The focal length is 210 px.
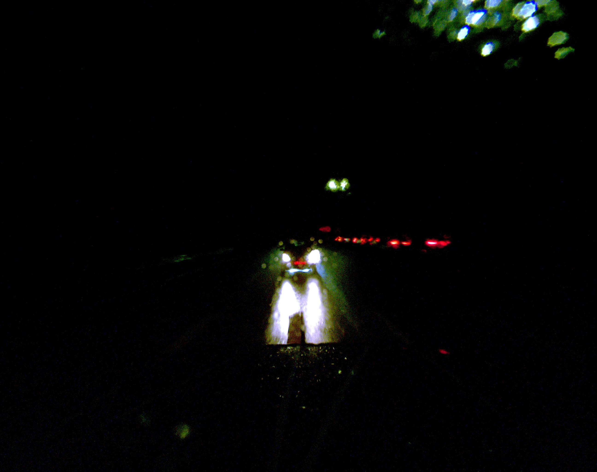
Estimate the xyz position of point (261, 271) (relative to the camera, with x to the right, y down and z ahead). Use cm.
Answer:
(-197, 169, 1075)

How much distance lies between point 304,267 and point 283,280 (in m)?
1.29

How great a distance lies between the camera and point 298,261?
9.29 meters

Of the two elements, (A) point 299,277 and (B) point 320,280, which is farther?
(A) point 299,277

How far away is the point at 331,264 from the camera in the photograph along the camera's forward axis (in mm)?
12319

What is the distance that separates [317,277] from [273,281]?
5.90 ft

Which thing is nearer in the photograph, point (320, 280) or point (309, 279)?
point (320, 280)

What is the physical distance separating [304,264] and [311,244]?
251 centimetres

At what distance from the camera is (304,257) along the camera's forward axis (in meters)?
9.33

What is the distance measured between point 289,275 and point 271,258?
8.18 metres

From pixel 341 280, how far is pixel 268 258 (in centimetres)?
1022

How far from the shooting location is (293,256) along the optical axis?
8879mm

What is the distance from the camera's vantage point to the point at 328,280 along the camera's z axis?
7900 millimetres

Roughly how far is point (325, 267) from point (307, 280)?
3.15 m

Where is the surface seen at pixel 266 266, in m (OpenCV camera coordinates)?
(-1.94, 1.64, 12.15)

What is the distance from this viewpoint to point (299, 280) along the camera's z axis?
29.7 ft

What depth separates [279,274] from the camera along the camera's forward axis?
9380mm

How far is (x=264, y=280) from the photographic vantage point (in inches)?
326

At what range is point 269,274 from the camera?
31.7 ft

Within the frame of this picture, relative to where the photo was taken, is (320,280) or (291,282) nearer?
(320,280)

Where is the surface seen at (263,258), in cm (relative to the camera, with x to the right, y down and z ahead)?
(-284, 161, 1658)
